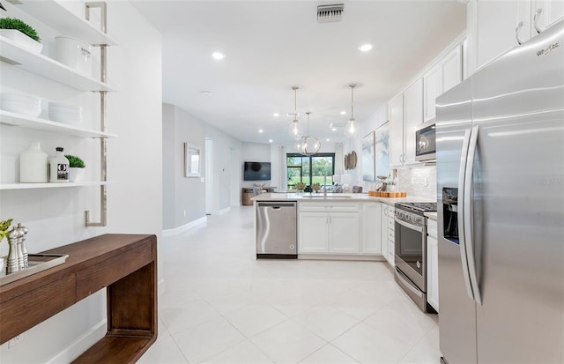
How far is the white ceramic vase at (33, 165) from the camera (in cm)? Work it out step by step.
Endpoints: (34, 142), (33, 182)
Real size: about 21.5 cm
Size in the image = sqrt((34 - 33)^2 + (182 - 142)^2) = 40 px
Focal length: about 270 px
Depth = focal length * real size / size in the image = 270 * 21.5 / 40 = 145.1 cm
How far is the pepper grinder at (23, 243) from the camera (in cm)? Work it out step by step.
Endpoints: (20, 222), (25, 268)
Real size: about 21.9 cm
Size in the image = sqrt((25 - 20)^2 + (268 - 222)^2) = 46 px
Depth = focal length * real size / size in the image = 270 * 21.9 / 46 = 128.5 cm
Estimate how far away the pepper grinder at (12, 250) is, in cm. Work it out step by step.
Endpoints: (14, 226), (11, 273)
Real size: about 21.7 cm
Size in the image = sqrt((14 - 11)^2 + (273 - 226)^2) = 47 px
Depth = focal length * real size / size in the image = 270 * 21.7 / 47 = 124.7 cm
